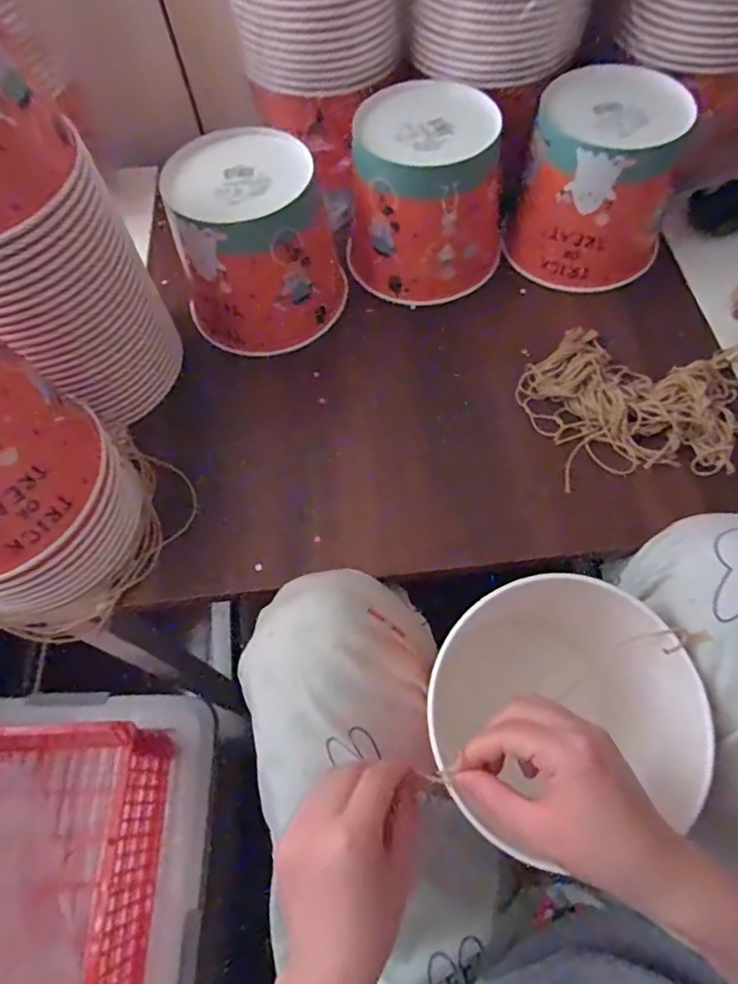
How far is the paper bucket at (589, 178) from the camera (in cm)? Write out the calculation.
Edge pixels: (634, 65), (564, 292)
True size ≈ 22.7 cm
Apparent size = √((634 − 564)² + (292 − 65)²) = 238 px
Focal length ≈ 570 px
Depth = focal length × true size ÷ apparent size = 570 × 22.7 ÷ 238 = 54.4 cm
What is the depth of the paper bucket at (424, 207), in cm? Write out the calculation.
Edge pixels: (424, 80), (424, 306)
True size ≈ 22.1 cm
Apparent size = 306 − 80 = 226 px
Depth = focal length × true size ÷ apparent size = 570 × 22.1 ÷ 226 = 55.7 cm
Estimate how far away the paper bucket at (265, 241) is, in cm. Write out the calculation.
Edge pixels: (228, 128), (286, 354)
True size ≈ 21.7 cm
Apparent size = √((286 − 228)² + (354 − 128)²) = 233 px
Depth = focal length × true size ÷ apparent size = 570 × 21.7 ÷ 233 = 53.1 cm
